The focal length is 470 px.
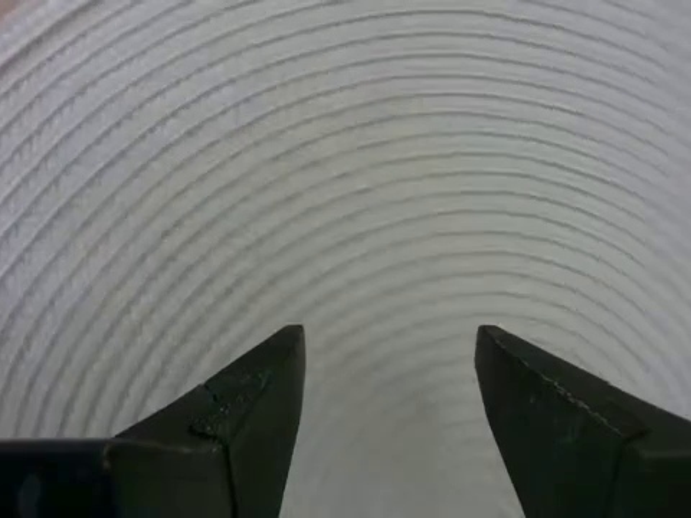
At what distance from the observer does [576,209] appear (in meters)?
0.134

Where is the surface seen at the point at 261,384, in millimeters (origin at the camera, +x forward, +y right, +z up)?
(74, -13, -20)

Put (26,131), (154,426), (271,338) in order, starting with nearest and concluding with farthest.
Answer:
(154,426)
(271,338)
(26,131)

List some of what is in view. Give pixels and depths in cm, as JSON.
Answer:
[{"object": "weave", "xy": [387, 216], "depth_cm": 12.8}]

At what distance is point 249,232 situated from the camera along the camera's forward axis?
0.408 feet

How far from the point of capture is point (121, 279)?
4.78 inches

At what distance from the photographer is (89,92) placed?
0.120m

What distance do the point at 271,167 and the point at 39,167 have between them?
0.058 metres

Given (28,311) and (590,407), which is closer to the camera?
(590,407)

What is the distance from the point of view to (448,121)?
5.12 inches

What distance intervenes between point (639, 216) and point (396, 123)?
7.7 cm

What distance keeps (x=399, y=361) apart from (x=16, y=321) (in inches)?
3.96

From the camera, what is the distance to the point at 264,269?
4.92 inches

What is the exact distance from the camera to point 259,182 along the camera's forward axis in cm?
12.4

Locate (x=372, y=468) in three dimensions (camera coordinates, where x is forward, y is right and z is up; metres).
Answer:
(0.130, 0.007, -0.059)

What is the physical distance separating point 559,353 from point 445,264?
0.142 ft

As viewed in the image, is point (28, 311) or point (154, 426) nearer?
point (154, 426)

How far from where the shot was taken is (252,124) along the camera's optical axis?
4.88 inches
